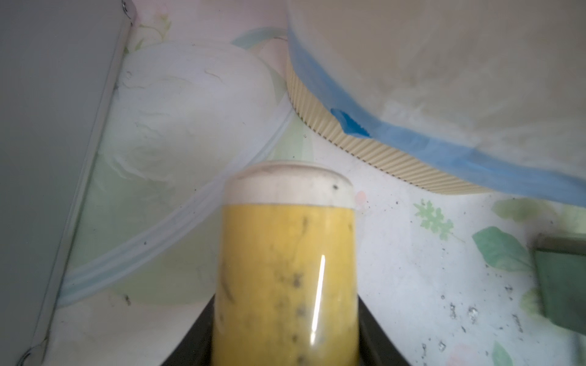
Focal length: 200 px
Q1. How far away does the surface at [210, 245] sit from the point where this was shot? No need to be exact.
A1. 15 cm

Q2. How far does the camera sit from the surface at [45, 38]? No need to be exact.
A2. 11 cm

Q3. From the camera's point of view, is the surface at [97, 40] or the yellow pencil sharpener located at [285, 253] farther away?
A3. the surface at [97, 40]

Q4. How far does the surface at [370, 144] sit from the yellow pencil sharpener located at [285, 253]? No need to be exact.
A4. 11 cm

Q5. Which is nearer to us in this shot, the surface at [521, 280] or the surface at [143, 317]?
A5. the surface at [143, 317]

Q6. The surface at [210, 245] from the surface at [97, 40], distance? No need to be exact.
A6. 16 cm

